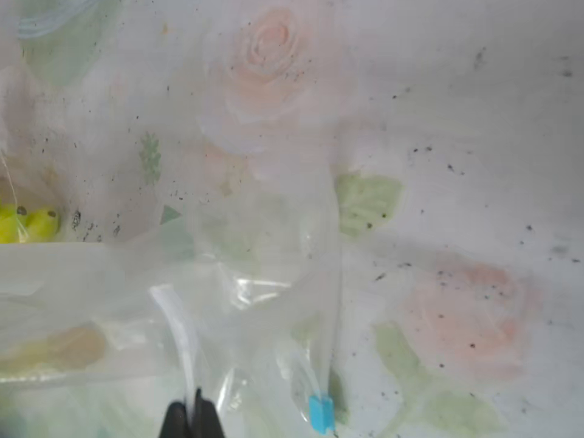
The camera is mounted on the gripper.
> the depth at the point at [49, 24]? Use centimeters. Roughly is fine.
33 cm
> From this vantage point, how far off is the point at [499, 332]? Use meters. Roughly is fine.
0.18 m
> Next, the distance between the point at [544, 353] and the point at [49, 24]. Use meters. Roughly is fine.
0.41 m
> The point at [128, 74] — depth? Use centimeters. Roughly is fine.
28 cm
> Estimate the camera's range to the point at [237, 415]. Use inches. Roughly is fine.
9 in
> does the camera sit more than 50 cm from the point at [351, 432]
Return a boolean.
False
